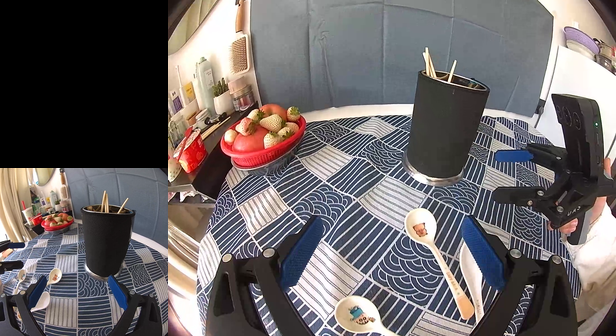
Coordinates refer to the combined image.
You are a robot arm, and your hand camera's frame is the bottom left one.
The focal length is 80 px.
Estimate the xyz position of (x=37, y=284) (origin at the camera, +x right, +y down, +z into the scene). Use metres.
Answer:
(-0.056, 0.039, 0.078)

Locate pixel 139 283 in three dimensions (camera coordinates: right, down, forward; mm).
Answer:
(154, 84, 166)

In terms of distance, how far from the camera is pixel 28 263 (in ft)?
0.846

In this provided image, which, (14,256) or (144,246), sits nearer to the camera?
(144,246)

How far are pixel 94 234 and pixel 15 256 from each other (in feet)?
1.356

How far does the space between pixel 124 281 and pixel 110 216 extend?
16.5 centimetres

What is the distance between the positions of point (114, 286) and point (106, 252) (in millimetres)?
66

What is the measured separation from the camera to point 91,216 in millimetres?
111

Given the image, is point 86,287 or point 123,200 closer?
point 86,287

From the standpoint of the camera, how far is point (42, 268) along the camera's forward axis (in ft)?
0.782

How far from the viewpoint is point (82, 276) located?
0.682 feet

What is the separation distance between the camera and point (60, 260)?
258 millimetres

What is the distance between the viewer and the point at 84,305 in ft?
0.481

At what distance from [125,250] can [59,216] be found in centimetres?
34.2

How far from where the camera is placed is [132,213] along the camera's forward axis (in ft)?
0.325

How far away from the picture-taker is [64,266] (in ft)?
0.788

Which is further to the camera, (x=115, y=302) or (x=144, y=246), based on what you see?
(x=144, y=246)
